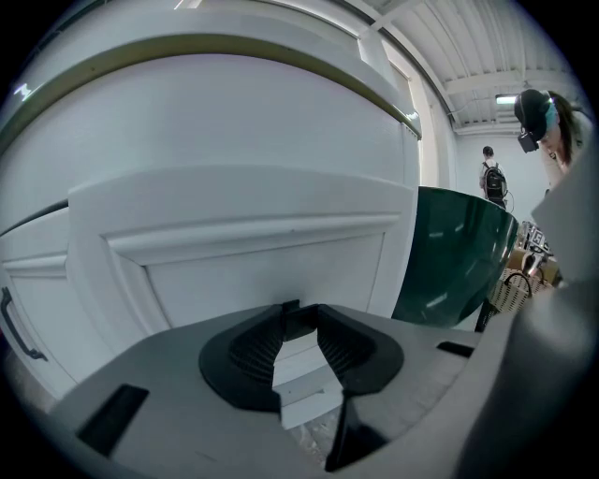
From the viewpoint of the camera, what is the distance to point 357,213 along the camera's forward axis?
0.111 meters

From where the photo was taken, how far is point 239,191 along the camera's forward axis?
0.072 m

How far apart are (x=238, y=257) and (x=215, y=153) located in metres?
0.062

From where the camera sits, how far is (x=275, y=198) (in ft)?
0.275

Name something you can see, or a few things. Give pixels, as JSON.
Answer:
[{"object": "green tub", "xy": [454, 253]}]

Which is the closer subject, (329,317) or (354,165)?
(329,317)

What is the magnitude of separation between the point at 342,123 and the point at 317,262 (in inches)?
4.65

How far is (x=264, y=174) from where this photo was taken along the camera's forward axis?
0.256ft

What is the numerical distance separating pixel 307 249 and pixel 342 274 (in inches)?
1.67

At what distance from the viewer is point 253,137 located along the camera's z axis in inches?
2.84

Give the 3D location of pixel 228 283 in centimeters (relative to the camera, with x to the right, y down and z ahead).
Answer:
(-4.5, 2.9, 8.4)

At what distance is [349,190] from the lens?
0.344 feet

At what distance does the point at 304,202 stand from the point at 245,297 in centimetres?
7.7

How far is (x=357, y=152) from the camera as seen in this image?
0.346 ft

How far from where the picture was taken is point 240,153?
7.1cm

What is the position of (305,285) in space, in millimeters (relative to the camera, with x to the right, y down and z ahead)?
(5, 37, 107)

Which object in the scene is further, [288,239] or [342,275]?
[342,275]

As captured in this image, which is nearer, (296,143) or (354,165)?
(296,143)
